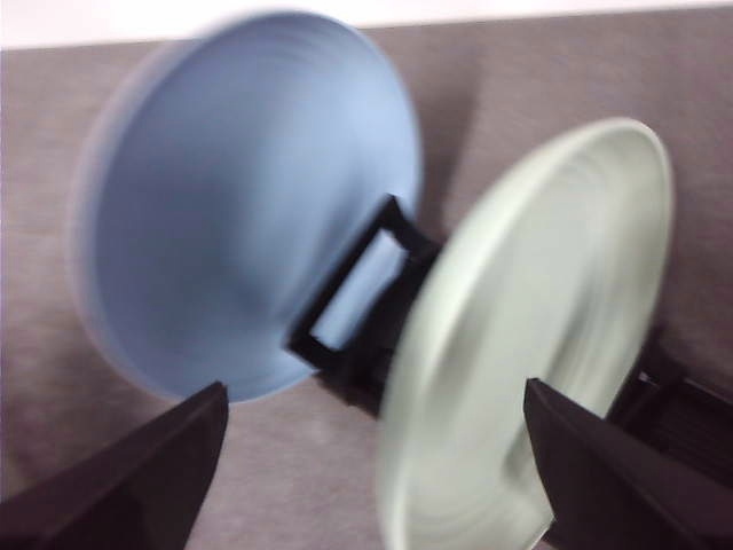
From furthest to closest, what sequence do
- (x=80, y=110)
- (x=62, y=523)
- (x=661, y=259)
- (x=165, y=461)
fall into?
1. (x=80, y=110)
2. (x=661, y=259)
3. (x=165, y=461)
4. (x=62, y=523)

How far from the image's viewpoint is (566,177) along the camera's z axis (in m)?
0.188

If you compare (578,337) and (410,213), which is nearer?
(578,337)

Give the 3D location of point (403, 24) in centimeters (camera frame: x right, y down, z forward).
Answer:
(2.4, -21.6, 45.1)

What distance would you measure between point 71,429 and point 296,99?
11.10 inches

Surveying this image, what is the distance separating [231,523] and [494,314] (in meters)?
0.224

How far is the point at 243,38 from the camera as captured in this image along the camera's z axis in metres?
0.220

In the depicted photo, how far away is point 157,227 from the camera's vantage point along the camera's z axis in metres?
0.231

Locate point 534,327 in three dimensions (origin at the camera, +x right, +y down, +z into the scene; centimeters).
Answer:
(7.3, 2.5, 23.9)

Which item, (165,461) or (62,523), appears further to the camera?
(165,461)

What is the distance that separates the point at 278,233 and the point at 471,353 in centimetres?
14.4

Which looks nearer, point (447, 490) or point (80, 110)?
point (447, 490)

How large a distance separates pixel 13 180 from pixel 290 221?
344 millimetres

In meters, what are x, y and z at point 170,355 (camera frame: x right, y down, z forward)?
(-0.099, 0.039, 0.248)

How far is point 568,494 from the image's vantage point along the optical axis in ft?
0.339

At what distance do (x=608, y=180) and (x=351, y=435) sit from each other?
0.208 meters

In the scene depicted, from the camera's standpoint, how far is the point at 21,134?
50.2 cm

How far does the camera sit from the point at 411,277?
0.332m

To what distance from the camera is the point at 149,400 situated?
36.2cm

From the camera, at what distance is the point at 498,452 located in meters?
0.251

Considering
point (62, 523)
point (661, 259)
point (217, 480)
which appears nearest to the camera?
point (62, 523)

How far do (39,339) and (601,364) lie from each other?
40.0 centimetres

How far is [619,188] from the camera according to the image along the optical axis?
0.744 ft
